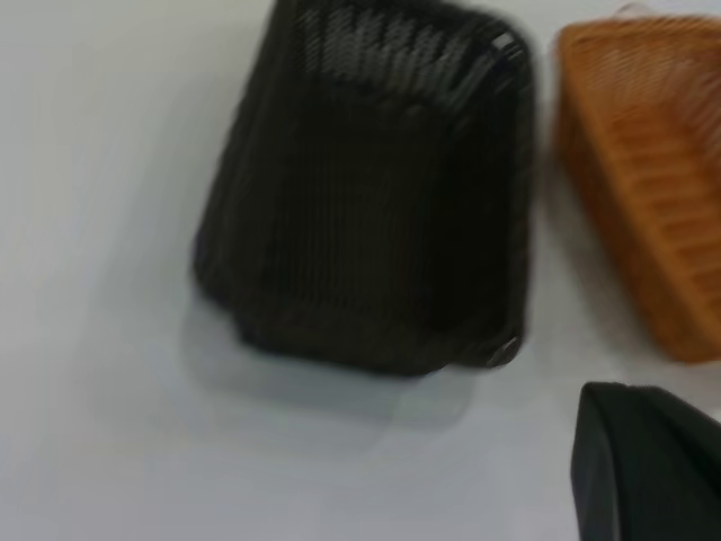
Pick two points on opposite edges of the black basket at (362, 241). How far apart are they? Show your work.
True size: about 20.6 cm
Opposite edges: (218, 173), (527, 195)
Apparent size = sqrt((527 - 218)^2 + (195 - 173)^2) = 310 px
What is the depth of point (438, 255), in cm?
53.8
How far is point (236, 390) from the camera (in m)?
0.465
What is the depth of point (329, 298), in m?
0.502
